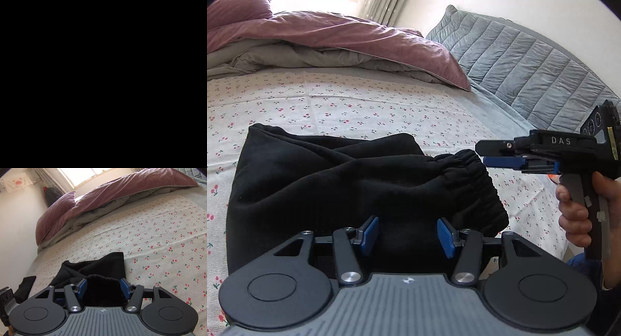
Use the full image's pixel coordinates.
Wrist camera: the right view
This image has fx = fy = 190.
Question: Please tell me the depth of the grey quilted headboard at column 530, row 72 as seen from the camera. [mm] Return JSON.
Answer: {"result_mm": 829}

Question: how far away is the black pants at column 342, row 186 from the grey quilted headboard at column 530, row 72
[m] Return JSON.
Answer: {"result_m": 1.191}

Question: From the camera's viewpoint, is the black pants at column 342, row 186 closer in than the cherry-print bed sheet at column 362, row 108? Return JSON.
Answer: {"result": true}

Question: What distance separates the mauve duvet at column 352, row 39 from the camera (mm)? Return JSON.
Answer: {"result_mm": 500}

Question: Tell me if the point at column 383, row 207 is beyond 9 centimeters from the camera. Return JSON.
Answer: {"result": true}

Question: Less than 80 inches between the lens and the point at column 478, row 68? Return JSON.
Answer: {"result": true}

